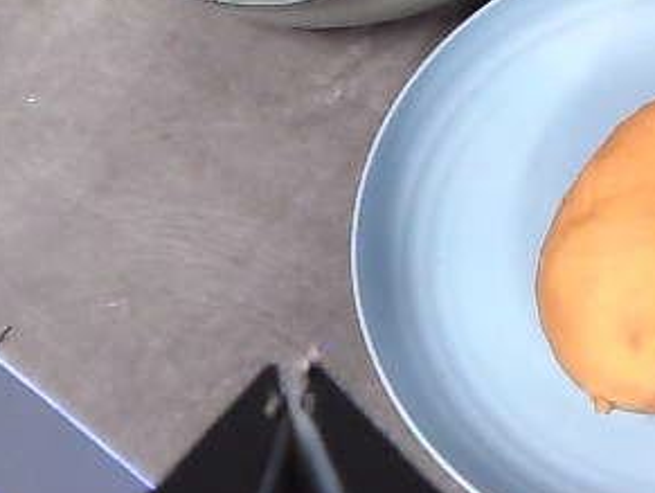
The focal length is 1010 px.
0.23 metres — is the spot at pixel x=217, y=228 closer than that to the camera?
no

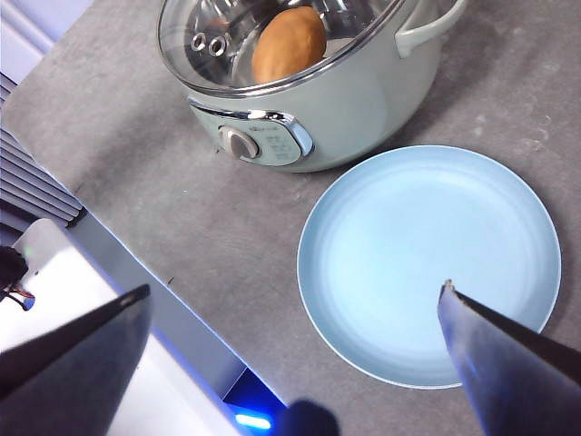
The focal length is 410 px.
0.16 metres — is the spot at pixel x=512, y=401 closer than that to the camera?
yes

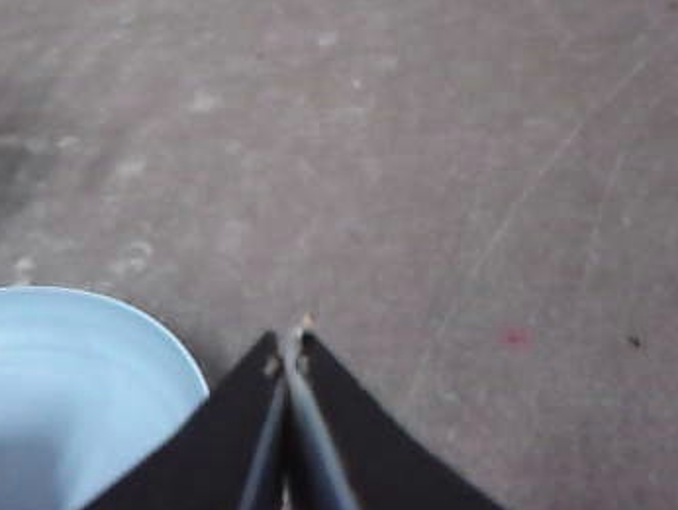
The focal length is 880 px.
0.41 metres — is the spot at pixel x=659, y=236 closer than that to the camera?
yes

